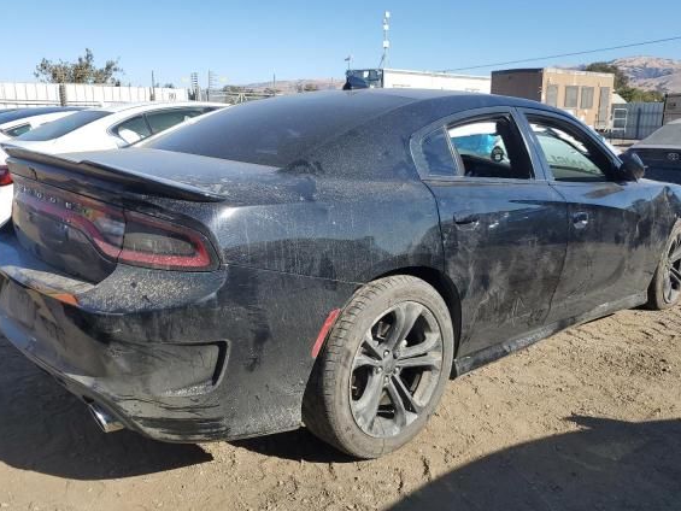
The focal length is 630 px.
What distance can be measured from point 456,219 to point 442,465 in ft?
3.54

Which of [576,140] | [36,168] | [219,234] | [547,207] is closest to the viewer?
[219,234]

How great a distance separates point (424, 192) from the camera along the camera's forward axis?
277cm

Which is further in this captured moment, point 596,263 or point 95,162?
point 596,263

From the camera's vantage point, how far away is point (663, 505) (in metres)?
2.46

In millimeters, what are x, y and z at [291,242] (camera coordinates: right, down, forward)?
(-180, -46, 2306)

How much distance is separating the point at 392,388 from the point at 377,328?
273 millimetres

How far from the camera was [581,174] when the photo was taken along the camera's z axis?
394 centimetres

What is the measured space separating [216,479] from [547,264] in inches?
76.7

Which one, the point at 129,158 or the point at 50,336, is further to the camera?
the point at 129,158

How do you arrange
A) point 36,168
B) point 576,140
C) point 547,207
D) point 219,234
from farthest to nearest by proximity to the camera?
point 576,140 → point 547,207 → point 36,168 → point 219,234

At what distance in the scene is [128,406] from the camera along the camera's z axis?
2.19m

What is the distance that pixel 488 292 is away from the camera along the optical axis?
303cm

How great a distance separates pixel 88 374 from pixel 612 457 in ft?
7.34

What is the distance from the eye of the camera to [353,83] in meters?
13.9

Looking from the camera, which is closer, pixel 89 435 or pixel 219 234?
pixel 219 234

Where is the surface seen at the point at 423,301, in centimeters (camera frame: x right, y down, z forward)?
(36, 20, 273)

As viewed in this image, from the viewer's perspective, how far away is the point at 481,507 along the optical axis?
7.99ft

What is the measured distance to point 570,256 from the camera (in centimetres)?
342

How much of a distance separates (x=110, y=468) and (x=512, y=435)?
5.93ft

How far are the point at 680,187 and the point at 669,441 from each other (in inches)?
95.2

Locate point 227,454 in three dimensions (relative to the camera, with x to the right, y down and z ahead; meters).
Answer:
(-0.50, 0.88, 2.79)

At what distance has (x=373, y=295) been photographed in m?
2.54
